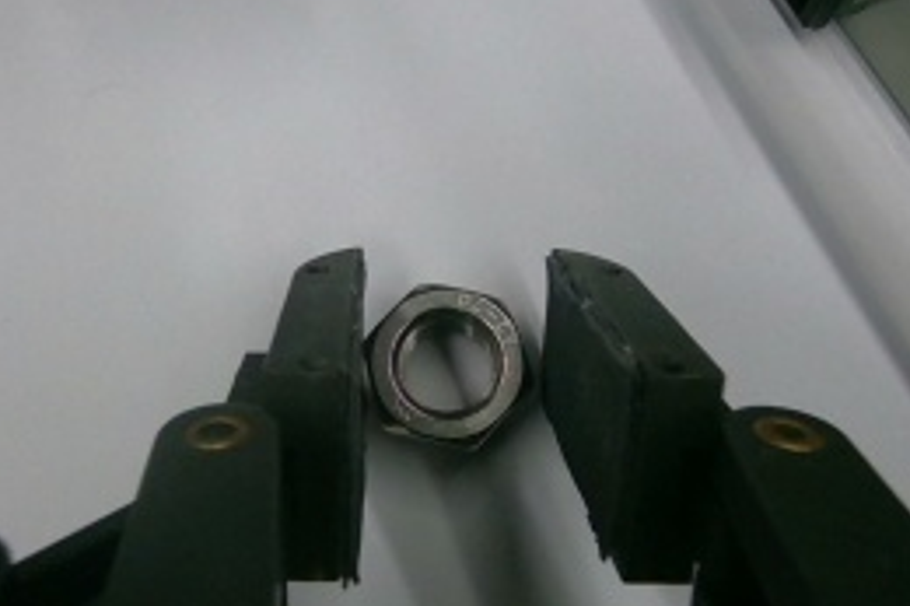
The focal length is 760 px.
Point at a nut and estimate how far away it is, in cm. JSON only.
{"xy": [446, 317], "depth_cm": 9.6}
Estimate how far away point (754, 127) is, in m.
0.121
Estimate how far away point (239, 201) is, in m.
0.126
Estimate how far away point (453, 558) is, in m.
0.106
